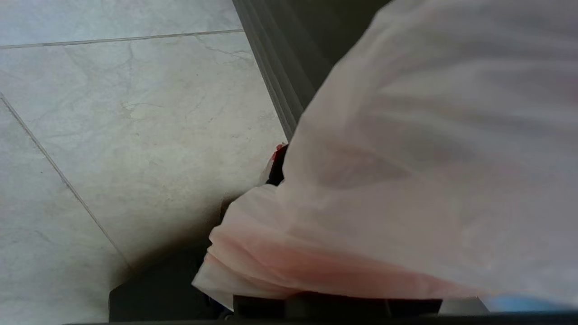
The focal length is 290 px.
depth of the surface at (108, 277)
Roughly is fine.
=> About 0.52 metres
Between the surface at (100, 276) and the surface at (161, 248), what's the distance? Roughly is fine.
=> About 0.12 metres
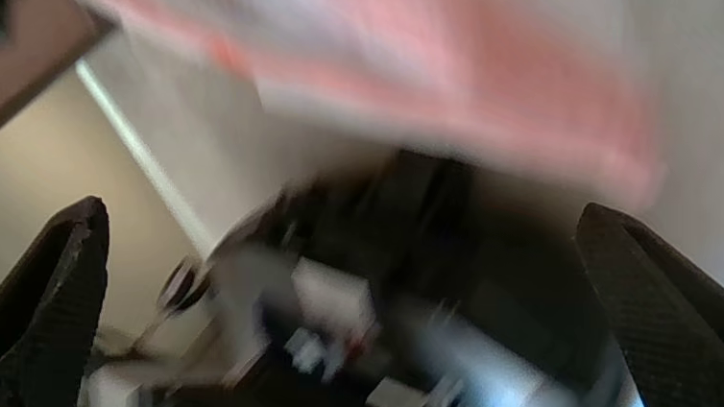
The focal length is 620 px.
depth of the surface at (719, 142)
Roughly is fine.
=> About 0.60 metres
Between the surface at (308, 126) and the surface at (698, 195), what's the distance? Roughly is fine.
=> About 0.44 metres
